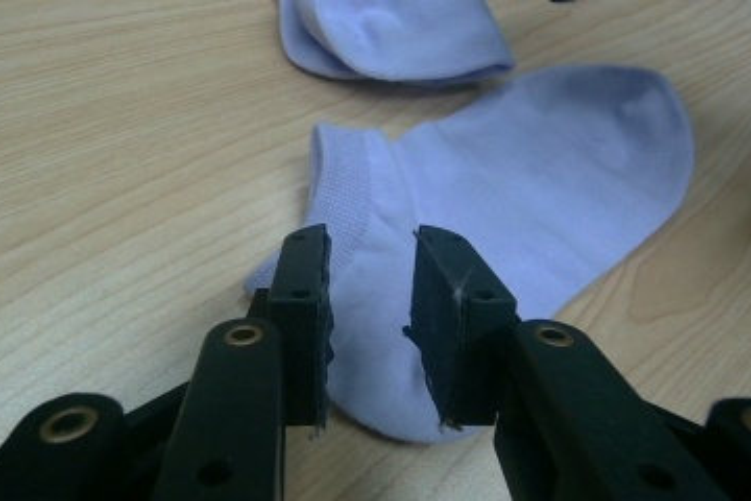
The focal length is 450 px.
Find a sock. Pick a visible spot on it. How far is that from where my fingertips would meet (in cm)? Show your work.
Where the fingertips would meet: at (368, 280), depth ≈ 11.4 cm
Sock: at (422, 42), depth ≈ 18.1 cm
Ahead = object depth − fingertip depth = 18.1 − 11.4 = 6.7 cm
Right of the fingertips ≈ 2.8 cm
Down from the fingertips ≈ -9.1 cm
Total distance = √(ahead² + right² + down²) = √(6.7² + 2.8² + (-9.1)²) = 11.6 cm
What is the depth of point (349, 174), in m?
0.139
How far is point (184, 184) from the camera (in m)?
0.146
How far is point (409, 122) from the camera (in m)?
0.180
